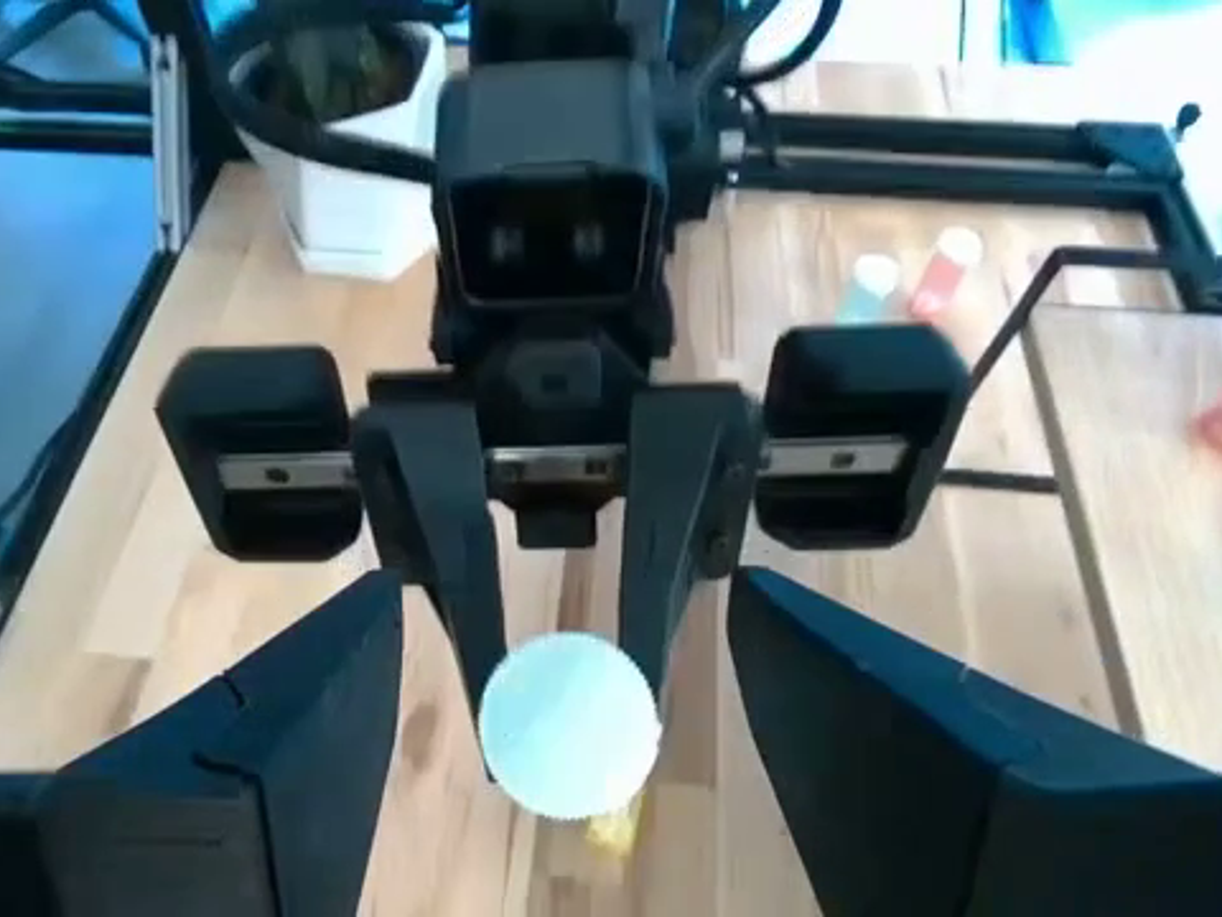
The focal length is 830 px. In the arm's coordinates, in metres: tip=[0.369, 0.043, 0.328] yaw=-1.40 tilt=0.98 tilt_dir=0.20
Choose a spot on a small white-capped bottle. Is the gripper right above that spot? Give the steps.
Small white-capped bottle: pixel (566, 722)
Spot straight below the gripper: (575, 642)
Gap right in the image ~ -0.002 m
Gap up in the image ~ -0.011 m
Image right, in the arm's axes = (cos(yaw), sin(yaw)) = (cos(-1.40), sin(-1.40)) = (0.170, -0.985)
Image up, in the arm's axes = (-sin(yaw), cos(yaw)) = (0.985, 0.170)
Move = gap right * image right + gap up * image up = -0.002 * (0.170, -0.985) + (-0.011) * (0.985, 0.170) = (-0.011, 0.000) m
Target = tip + move = (0.369, 0.043) + (-0.011, 0.000) = (0.358, 0.043) m
Distance to move = sqrt((-0.011)**2 + 0.000**2) = 0.011 m
Lined up (within 0.02 m)? 0.011 < 0.02, so yes
